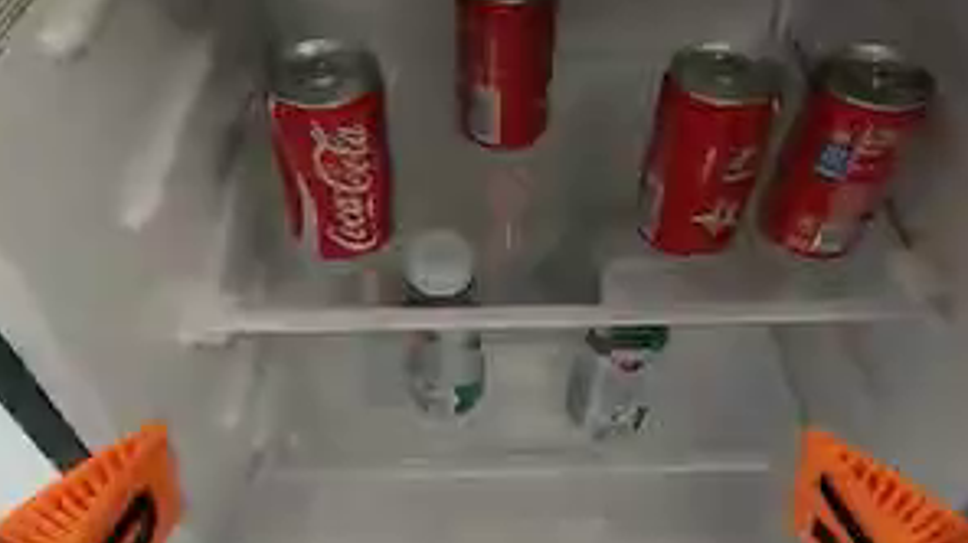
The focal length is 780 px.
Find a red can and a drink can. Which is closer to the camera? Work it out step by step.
Red can: pixel (711, 119), depth ≈ 36.1 cm
Drink can: pixel (609, 371), depth ≈ 49.2 cm
Comparison: 36.1 < 49.2
Closer: red can
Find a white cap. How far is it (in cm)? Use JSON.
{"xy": [436, 263], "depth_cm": 47.2}
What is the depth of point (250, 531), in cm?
51.8
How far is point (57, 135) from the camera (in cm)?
27.3
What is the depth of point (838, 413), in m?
0.53
